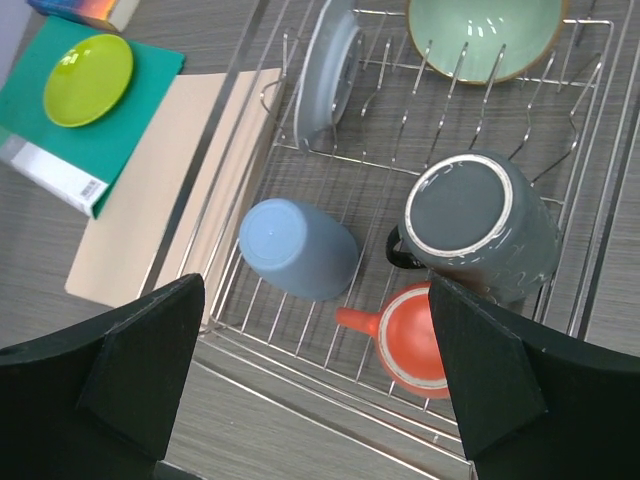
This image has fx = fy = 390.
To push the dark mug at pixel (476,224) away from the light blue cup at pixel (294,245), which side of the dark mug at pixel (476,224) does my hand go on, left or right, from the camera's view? left
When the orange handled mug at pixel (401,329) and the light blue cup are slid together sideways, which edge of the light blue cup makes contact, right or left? right
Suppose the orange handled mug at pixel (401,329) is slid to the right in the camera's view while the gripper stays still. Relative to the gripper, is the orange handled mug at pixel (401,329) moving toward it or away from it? away from it
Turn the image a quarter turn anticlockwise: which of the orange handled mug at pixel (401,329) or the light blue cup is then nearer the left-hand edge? the light blue cup
